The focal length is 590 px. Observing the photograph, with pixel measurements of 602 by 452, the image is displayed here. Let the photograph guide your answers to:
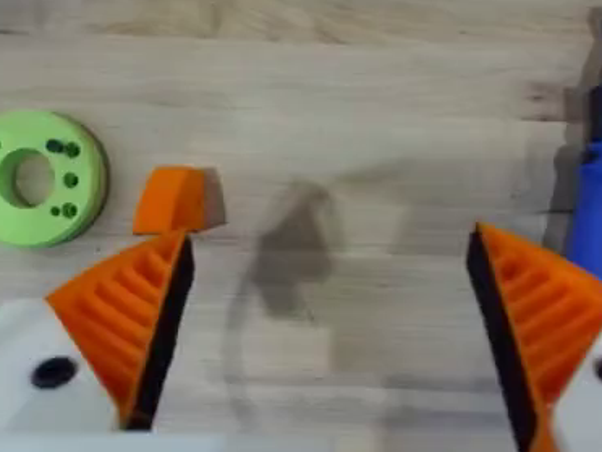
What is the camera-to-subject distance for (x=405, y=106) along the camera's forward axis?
1.271 ft

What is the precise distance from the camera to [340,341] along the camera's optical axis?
391 millimetres

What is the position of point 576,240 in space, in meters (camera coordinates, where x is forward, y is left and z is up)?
(0.355, -0.168, -0.009)

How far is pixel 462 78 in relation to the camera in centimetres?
38.5

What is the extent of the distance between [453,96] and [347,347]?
0.180 metres

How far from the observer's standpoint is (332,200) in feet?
1.281

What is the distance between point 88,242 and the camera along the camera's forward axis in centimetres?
39.9

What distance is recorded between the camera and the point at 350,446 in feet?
1.285

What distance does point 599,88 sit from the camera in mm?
356

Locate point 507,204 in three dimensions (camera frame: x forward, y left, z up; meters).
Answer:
(0.385, -0.136, 0.014)

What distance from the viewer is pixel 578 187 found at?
365 mm

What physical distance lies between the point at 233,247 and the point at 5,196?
5.79 inches

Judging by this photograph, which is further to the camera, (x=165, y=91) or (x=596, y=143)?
(x=165, y=91)

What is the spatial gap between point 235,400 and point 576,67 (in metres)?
0.315

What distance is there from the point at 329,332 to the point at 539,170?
17.5 cm

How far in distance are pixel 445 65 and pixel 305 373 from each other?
223 millimetres

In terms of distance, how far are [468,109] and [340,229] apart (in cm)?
11.6

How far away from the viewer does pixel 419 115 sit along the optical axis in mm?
387

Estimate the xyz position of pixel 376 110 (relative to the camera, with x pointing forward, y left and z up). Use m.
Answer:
(0.388, -0.050, 0.076)

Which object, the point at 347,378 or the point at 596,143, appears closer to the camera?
the point at 596,143
